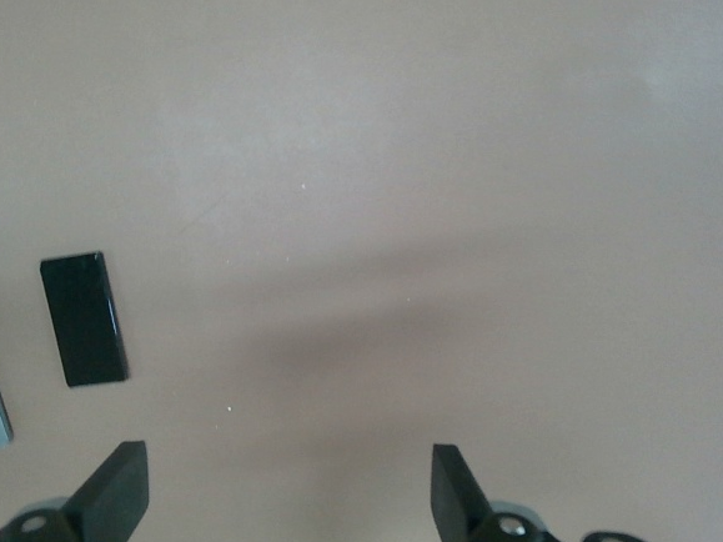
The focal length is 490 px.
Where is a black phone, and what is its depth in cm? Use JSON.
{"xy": [75, 280], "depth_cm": 55.6}
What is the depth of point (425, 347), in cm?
58.8
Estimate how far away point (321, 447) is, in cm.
60.5
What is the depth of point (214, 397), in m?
0.59
